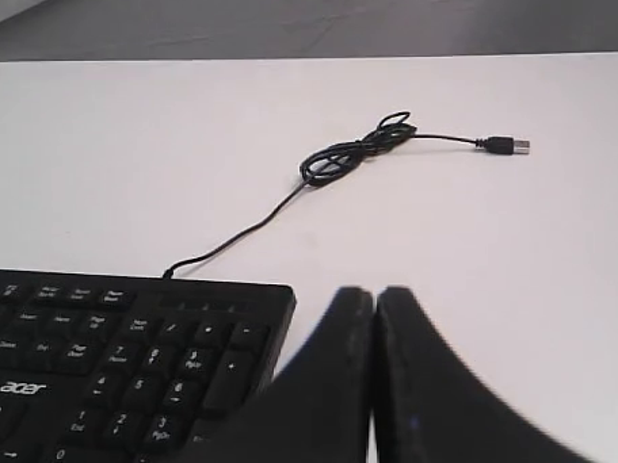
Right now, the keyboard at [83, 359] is twenty-six centimetres from the gripper tips.
